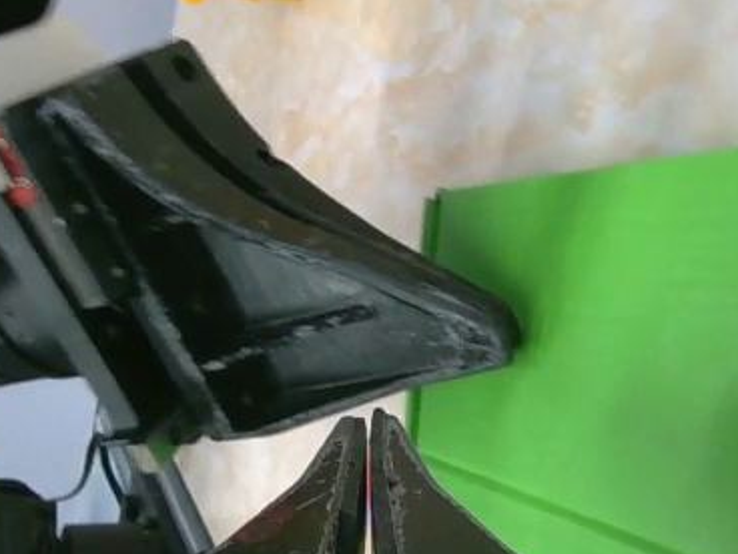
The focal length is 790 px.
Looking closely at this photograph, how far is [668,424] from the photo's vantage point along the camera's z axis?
0.15m

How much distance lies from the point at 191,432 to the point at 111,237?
2.25 inches

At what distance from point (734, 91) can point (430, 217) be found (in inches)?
3.58

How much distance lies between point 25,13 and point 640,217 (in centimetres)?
16.1

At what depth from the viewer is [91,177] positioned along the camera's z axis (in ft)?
0.62

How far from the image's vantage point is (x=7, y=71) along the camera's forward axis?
20.0cm

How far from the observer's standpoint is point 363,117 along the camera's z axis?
0.34 m

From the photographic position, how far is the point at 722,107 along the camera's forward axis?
18.0 centimetres

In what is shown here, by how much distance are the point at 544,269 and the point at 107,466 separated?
0.54 metres

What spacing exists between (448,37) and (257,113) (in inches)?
7.88

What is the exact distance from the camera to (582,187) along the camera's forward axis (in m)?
0.18

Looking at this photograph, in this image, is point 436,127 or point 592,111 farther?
point 436,127

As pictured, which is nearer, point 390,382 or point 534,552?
point 534,552

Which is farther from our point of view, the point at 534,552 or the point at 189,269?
the point at 189,269

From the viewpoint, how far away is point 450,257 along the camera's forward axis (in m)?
0.23

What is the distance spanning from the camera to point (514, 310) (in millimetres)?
199

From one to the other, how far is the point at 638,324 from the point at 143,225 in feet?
0.39

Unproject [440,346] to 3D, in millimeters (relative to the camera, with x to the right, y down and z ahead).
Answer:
(18, 17, 193)

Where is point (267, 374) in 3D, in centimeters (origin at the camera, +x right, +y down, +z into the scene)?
(-2.7, 2.7, 21.4)

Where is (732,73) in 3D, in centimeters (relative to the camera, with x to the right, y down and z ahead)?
(8.3, -4.6, 17.9)

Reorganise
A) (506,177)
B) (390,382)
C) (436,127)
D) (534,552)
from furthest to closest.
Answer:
(436,127), (506,177), (390,382), (534,552)

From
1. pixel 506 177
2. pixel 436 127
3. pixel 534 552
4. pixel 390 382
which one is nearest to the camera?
pixel 534 552

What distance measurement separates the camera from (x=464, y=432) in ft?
0.69
